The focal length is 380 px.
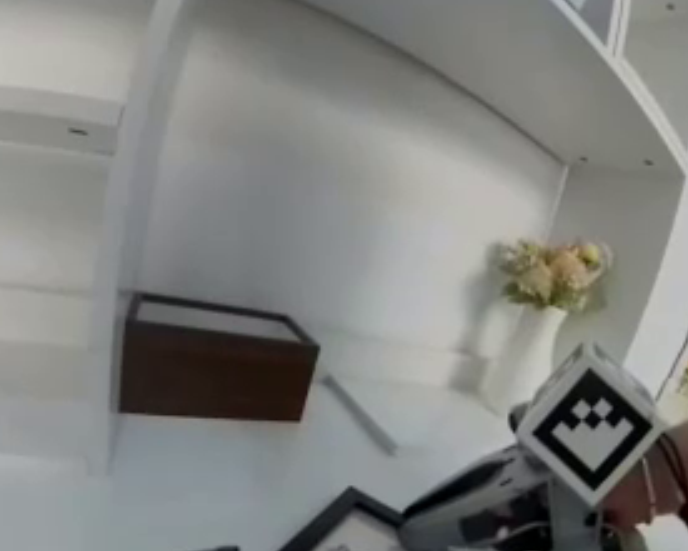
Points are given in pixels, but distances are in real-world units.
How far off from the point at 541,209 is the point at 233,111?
1.897 ft

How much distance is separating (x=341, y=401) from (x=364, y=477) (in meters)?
0.169

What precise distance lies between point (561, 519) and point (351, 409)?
1.092ft

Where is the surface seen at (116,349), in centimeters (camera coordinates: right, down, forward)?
(-17.9, 5.1, 26.6)

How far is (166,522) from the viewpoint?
20.7cm

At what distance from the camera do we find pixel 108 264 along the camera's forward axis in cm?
21.6

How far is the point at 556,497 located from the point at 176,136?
504 mm

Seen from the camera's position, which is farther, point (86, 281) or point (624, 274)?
point (624, 274)

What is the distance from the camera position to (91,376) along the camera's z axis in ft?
0.721

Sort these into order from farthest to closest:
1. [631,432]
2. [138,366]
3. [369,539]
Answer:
[138,366] → [369,539] → [631,432]

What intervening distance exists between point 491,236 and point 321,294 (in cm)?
33.5

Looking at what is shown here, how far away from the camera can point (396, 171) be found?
0.562 m

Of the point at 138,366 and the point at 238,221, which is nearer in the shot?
the point at 138,366

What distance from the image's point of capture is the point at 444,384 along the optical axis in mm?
663

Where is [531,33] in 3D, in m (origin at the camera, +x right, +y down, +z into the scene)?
(0.205, -0.280, 0.384)

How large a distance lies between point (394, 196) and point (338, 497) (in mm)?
428

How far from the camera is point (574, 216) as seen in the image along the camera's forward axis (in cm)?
67.2

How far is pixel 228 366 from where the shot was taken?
0.360 metres

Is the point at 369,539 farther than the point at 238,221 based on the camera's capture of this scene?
No

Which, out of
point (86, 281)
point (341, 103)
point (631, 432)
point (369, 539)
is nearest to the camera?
point (631, 432)

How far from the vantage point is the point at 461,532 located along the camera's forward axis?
0.661ft

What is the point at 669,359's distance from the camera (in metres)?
1.207

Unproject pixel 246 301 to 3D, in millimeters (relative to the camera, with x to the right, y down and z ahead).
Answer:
(-131, 33, 500)
